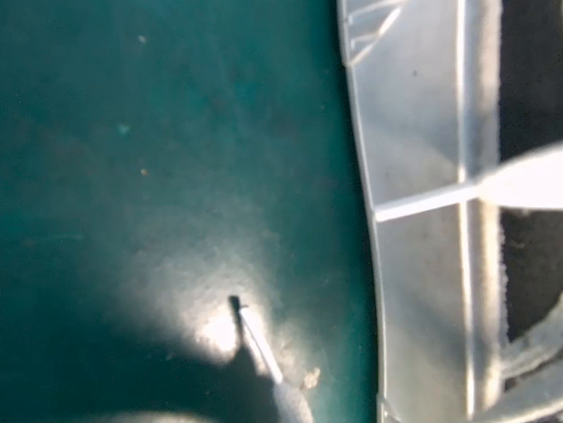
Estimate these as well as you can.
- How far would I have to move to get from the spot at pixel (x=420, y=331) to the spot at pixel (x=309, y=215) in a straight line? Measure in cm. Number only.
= 3.7
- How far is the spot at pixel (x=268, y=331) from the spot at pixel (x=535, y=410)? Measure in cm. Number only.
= 5.7
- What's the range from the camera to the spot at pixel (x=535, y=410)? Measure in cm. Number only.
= 7.4
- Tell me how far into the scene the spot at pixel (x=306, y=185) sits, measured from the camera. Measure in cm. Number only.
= 9.0
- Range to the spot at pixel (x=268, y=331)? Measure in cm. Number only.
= 9.1
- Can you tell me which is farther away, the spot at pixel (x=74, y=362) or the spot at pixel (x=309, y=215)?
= spot at pixel (x=309, y=215)
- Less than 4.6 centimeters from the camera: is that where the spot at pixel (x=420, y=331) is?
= no
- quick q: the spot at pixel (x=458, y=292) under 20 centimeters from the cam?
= yes
